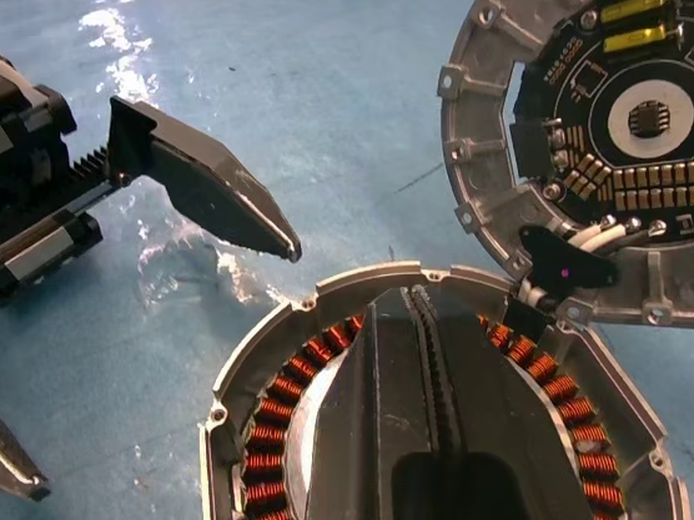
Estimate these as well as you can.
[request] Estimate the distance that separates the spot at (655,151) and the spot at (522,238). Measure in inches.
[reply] 1.3 inches
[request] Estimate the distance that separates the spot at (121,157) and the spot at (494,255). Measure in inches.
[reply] 4.8 inches
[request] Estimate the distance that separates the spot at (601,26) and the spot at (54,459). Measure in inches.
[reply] 6.7 inches
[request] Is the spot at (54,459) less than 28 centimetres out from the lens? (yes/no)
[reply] Yes
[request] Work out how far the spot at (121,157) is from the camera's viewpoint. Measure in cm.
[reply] 16.3 centimetres
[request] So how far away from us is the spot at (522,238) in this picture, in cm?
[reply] 12.2 centimetres
